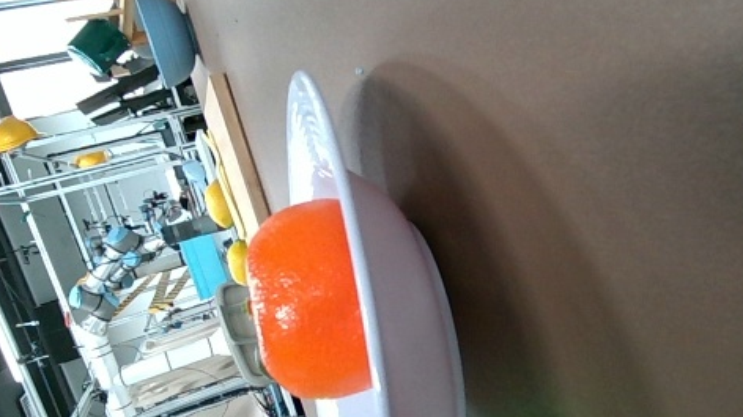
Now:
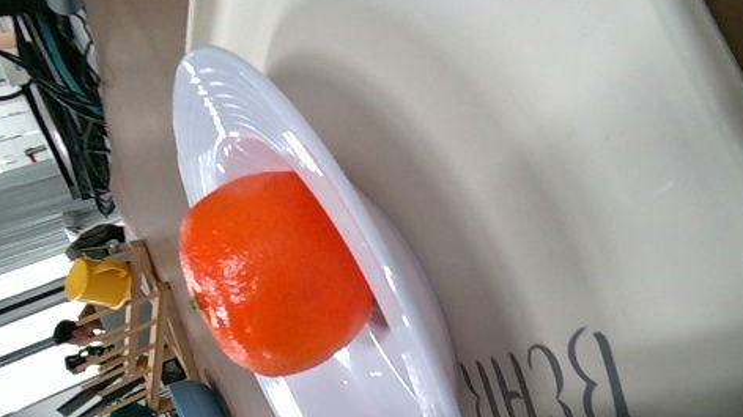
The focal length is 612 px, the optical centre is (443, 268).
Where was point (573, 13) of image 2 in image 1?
out of view
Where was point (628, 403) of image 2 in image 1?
out of view
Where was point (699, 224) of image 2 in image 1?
out of view
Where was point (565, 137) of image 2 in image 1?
out of view
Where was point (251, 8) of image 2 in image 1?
out of view
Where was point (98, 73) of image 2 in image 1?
out of view
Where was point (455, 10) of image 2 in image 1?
out of view
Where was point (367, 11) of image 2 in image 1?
out of view
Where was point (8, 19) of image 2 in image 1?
out of view
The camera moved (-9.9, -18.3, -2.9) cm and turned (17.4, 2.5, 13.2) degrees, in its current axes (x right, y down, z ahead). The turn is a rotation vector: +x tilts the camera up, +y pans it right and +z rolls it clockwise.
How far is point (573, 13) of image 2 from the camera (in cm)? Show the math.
Same point in image 1: out of view, so can't triangulate
Depth ≈ 11.2 cm
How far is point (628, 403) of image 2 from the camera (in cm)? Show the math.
Same point in image 1: out of view, so can't triangulate
Depth ≈ 14.4 cm
